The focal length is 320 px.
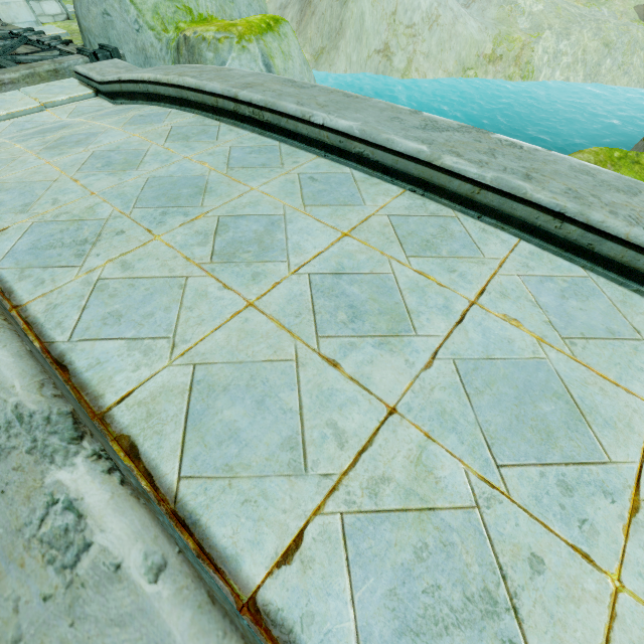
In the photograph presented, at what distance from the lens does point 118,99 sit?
4.75 m

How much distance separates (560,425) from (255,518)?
1334 millimetres

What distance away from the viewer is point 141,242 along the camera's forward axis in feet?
6.86

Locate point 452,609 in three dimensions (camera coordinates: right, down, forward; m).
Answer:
(0.41, 0.91, 1.02)

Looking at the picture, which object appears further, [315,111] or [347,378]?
[315,111]

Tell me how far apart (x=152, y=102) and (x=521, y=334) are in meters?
5.05

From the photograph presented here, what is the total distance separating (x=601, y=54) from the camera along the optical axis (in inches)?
1258

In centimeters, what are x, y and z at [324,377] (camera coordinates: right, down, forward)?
(1, 26, 148)

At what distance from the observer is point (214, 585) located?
0.86 m

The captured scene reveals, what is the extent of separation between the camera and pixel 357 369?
1518 mm

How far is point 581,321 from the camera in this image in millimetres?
1785

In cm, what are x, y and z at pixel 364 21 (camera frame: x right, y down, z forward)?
(397, -2788, 2989)

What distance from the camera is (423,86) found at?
3148 centimetres

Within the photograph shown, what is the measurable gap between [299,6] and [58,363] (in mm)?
43828

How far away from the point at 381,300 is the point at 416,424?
2.31ft

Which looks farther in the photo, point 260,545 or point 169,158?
point 169,158

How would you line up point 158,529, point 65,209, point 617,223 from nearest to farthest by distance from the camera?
point 158,529 < point 617,223 < point 65,209

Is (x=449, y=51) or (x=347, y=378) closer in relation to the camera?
(x=347, y=378)

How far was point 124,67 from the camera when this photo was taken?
4.96 m

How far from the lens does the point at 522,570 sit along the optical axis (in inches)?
42.9

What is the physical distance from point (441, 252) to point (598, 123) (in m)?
43.8

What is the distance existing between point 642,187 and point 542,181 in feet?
2.16

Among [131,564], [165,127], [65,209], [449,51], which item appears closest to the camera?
[131,564]
